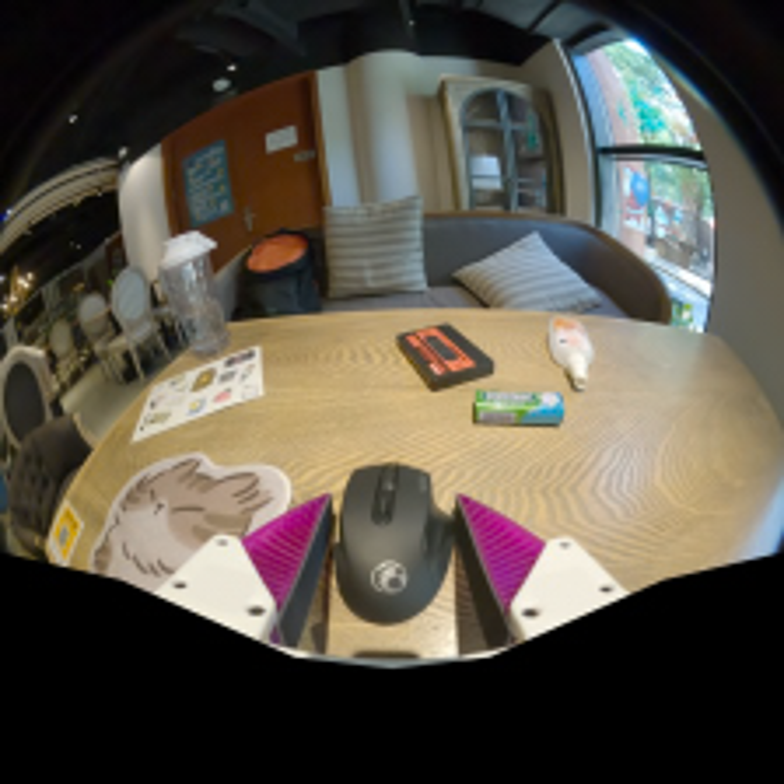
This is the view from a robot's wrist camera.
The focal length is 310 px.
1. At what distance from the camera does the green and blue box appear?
The depth is 10.7 inches.
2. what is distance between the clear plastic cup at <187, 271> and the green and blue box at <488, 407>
It's about 18.6 inches.
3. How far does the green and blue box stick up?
It's 0.9 inches tall.
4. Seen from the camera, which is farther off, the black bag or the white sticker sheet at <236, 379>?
It would be the black bag.
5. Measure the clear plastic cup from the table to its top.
Its top is 8.1 inches up.
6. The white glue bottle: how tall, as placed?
I'd say 1.0 inches.
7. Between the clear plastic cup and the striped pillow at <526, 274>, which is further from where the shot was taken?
I think the striped pillow.
